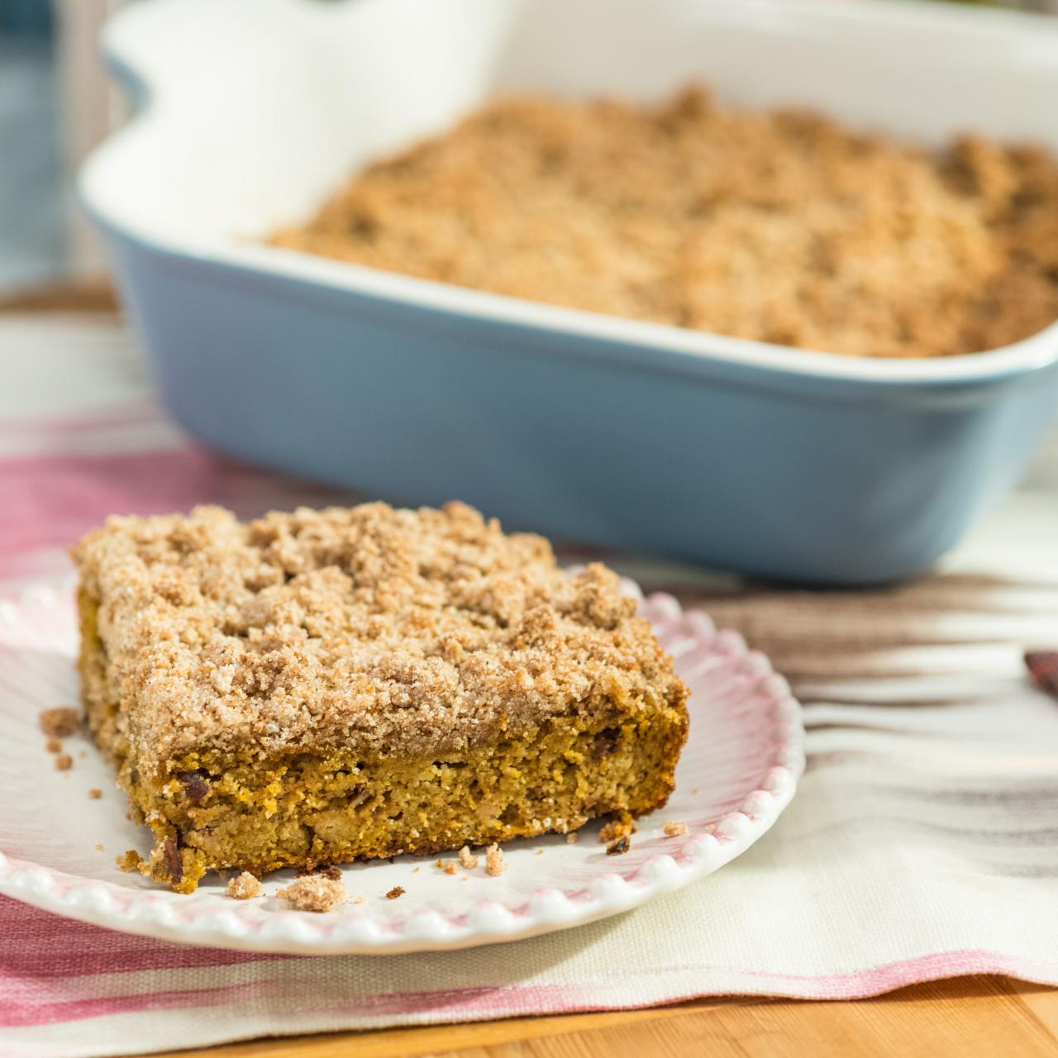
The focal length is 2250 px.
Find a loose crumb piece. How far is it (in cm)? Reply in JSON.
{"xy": [313, 893], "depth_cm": 32.6}
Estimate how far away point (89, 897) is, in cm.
31.6
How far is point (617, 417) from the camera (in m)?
0.440
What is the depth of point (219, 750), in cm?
32.8
